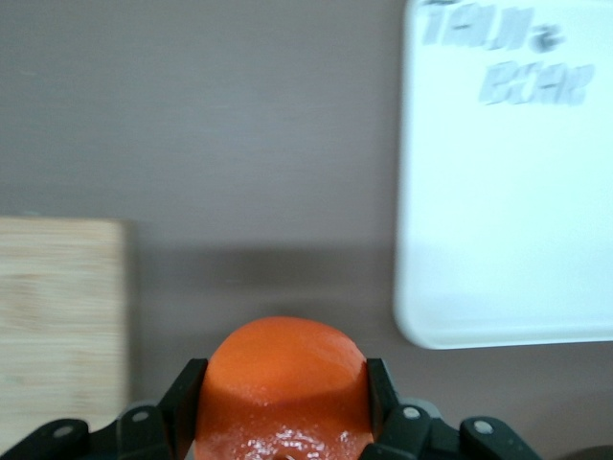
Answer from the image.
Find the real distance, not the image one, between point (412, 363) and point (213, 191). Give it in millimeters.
About 197mm.
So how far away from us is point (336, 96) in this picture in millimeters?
About 258mm.
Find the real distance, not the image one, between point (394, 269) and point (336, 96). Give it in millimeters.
About 131mm.
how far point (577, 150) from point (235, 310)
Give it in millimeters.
About 284mm.
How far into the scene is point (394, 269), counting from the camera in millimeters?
About 276mm.
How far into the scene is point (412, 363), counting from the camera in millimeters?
About 285mm.
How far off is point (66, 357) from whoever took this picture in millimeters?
About 237mm.
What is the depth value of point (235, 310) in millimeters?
About 263mm.
